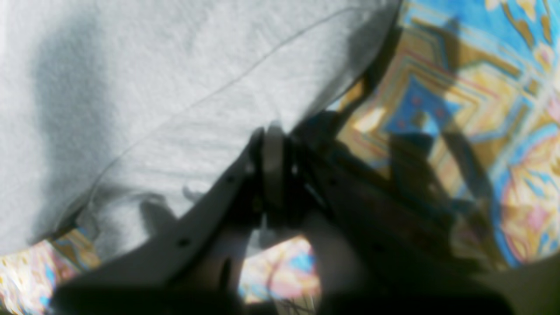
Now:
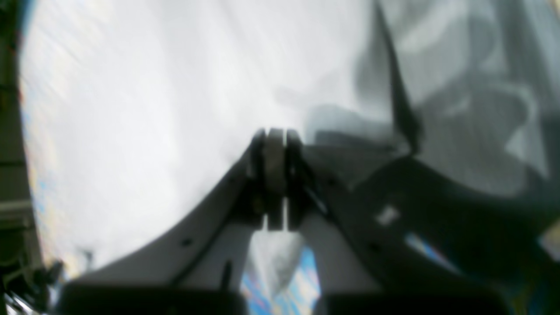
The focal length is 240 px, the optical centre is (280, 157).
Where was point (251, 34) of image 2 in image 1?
out of view
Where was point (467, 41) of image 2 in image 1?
out of view
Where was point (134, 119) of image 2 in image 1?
out of view
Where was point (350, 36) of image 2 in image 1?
out of view
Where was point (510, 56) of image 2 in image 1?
out of view
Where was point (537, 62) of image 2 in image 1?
out of view
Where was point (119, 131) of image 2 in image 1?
out of view
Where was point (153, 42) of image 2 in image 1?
out of view
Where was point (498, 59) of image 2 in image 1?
out of view
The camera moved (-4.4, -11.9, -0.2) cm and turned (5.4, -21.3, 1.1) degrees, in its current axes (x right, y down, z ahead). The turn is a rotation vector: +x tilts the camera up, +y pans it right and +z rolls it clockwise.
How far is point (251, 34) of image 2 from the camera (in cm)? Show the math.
Match in image 1: out of view, so can't triangulate
Estimated depth: about 19.8 cm
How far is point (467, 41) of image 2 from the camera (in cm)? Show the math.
Match in image 1: out of view, so can't triangulate
Estimated depth: about 12.2 cm
